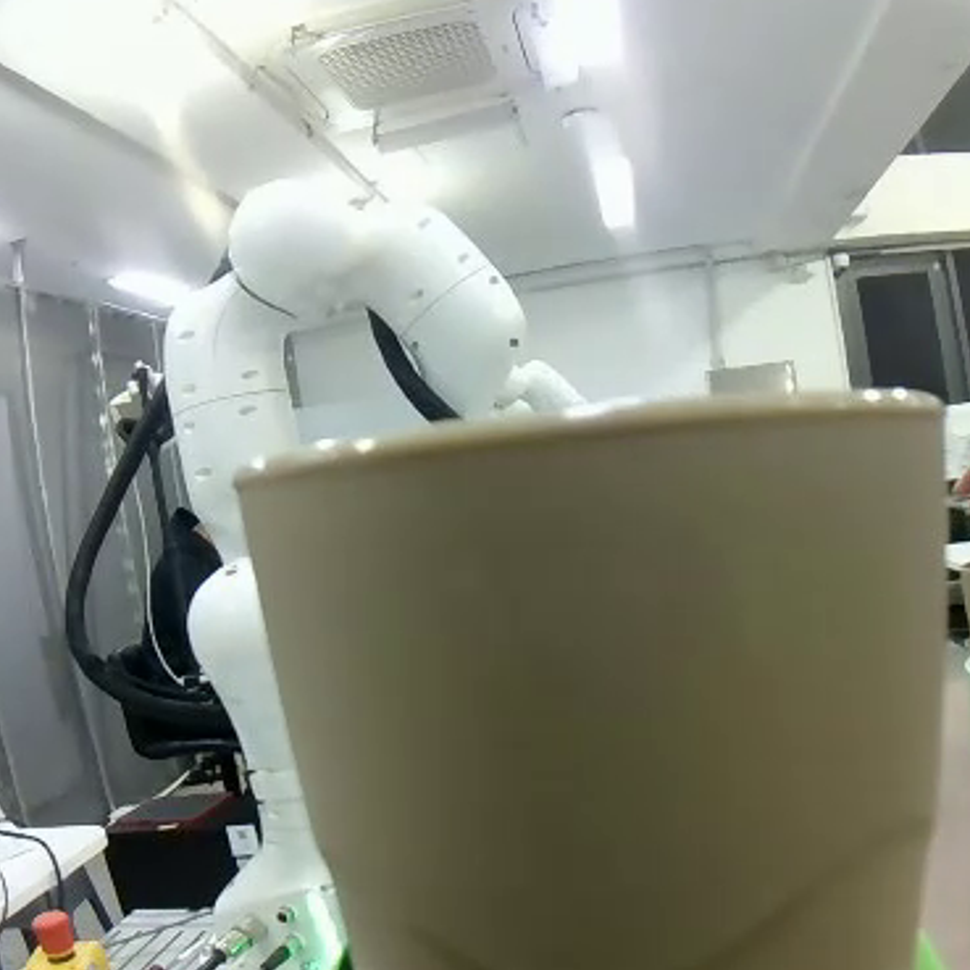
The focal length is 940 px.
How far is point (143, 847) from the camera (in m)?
2.290
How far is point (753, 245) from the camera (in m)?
5.527
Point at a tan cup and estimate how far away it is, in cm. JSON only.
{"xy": [611, 658], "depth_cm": 6.6}
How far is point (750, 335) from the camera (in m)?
5.689
